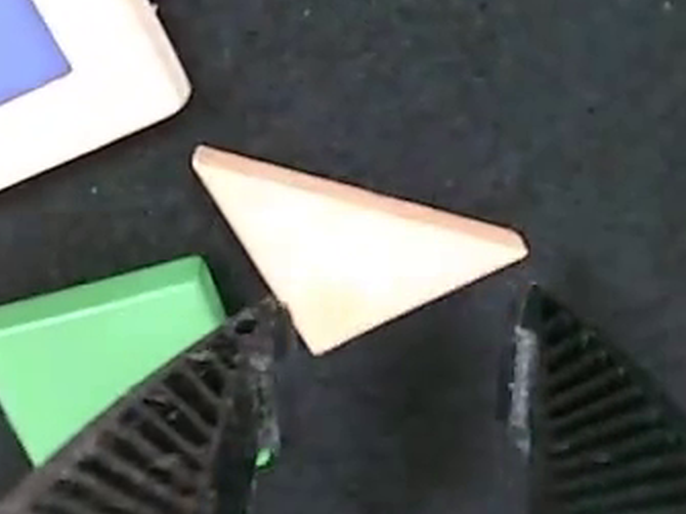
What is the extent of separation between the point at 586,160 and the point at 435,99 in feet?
0.080

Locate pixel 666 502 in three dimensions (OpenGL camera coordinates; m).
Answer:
(0.032, -0.024, -0.091)

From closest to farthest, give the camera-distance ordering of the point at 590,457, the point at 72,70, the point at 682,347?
the point at 590,457, the point at 72,70, the point at 682,347

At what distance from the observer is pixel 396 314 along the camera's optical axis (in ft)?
0.468

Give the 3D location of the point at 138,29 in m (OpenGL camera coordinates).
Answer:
(-0.027, 0.030, -0.123)

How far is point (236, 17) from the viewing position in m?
0.125

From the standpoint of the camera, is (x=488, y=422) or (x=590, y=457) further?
(x=488, y=422)

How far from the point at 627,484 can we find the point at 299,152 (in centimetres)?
6.6

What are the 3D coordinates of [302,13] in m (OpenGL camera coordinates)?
(-0.006, 0.033, -0.124)

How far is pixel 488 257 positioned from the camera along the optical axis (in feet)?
0.452

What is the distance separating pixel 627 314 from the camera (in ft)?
0.476

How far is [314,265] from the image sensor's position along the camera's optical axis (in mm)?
138

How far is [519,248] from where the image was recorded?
0.138m

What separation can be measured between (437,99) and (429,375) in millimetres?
47

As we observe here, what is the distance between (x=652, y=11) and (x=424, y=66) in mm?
32

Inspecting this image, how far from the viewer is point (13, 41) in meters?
0.124

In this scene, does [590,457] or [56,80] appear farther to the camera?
[56,80]

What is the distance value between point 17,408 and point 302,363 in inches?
1.72

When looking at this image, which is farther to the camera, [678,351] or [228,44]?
[678,351]

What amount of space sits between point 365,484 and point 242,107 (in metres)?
0.071

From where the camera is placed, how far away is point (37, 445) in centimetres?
14.9

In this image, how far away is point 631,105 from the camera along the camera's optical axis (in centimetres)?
12.9

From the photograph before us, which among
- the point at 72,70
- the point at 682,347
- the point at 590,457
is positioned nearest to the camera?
the point at 590,457
